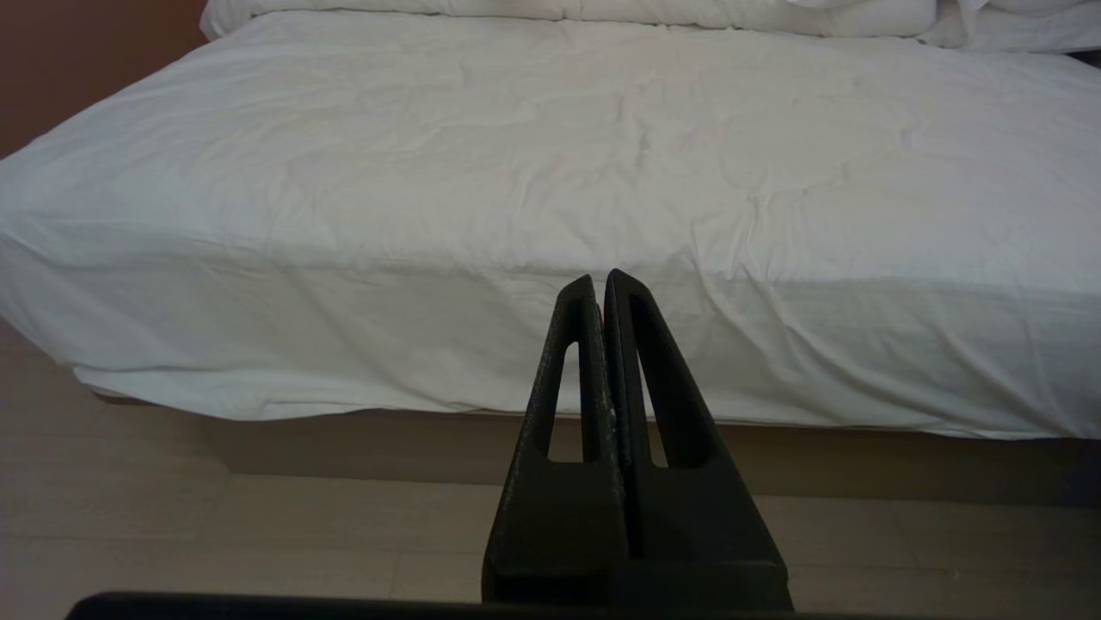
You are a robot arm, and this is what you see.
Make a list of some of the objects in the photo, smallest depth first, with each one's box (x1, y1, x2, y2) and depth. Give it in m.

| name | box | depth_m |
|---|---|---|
| white bed sheet | [0, 12, 1101, 438] | 0.652 |
| white pillow | [917, 0, 1101, 53] | 1.272 |

